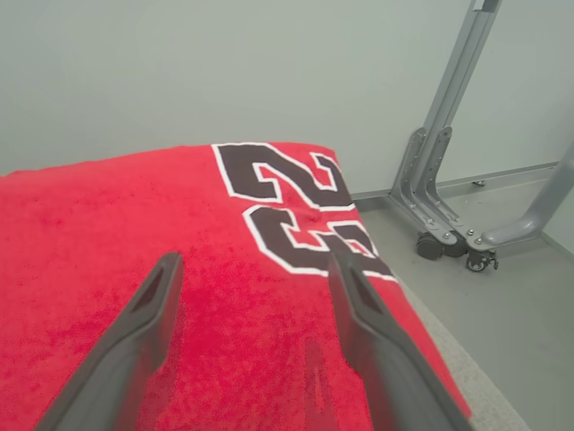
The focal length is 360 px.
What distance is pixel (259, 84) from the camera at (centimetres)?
63 centimetres
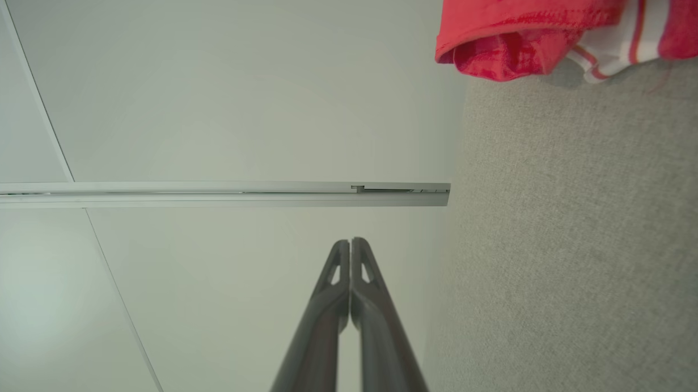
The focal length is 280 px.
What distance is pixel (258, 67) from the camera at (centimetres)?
65 centimetres
